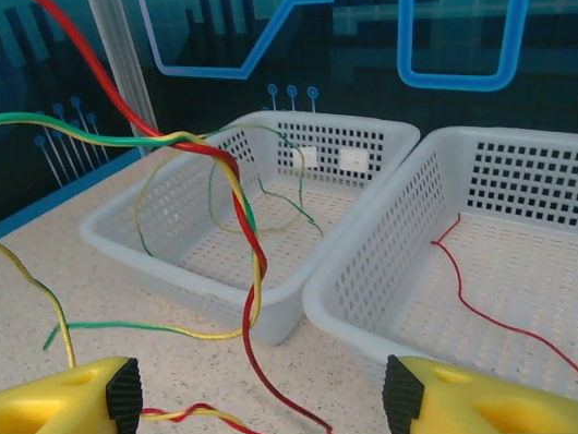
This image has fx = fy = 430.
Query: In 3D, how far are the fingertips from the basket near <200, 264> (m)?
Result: 0.437m.
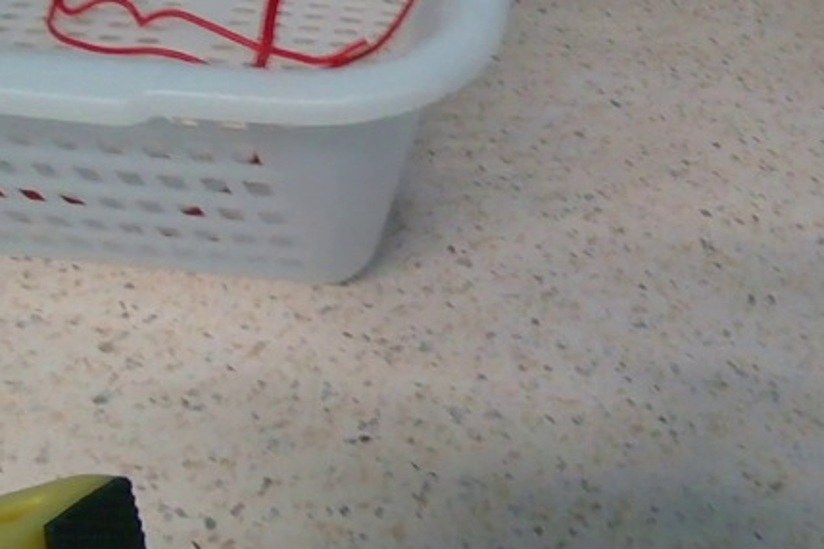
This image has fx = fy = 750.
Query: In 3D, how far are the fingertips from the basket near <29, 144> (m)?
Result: 0.141m.
